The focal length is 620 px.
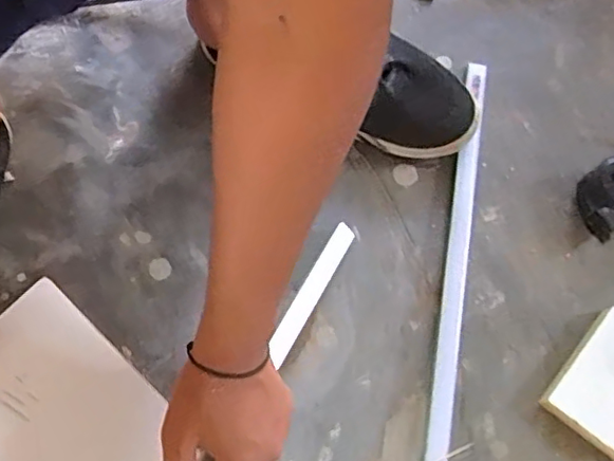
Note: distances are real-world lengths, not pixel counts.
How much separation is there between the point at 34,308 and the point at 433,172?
0.37 metres

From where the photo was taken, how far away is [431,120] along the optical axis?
1.816 ft

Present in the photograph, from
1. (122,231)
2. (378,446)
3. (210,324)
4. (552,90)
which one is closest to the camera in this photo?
(210,324)

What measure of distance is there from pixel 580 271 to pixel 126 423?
39.9 centimetres

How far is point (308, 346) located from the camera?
525 millimetres

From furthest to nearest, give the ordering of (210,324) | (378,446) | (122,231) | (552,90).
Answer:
(552,90)
(122,231)
(378,446)
(210,324)

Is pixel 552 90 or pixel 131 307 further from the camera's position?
pixel 552 90

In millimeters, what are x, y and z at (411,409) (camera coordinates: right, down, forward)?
(83, 145, 500)

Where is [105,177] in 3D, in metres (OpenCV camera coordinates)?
(-0.186, -0.048, 0.562)

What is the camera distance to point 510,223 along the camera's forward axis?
1.863ft

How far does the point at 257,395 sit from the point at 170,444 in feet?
0.21

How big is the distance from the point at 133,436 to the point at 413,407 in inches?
8.82

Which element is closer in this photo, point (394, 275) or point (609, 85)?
point (394, 275)

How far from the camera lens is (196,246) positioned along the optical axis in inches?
21.44

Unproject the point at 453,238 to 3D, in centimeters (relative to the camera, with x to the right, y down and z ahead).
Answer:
(12.6, 0.8, 55.0)

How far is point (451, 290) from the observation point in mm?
536

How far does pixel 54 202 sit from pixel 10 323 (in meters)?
0.12

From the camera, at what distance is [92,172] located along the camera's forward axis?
564mm

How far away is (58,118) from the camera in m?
0.58

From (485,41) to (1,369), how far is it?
0.53 metres

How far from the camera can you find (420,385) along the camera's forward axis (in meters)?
0.51

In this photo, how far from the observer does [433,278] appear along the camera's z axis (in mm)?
543
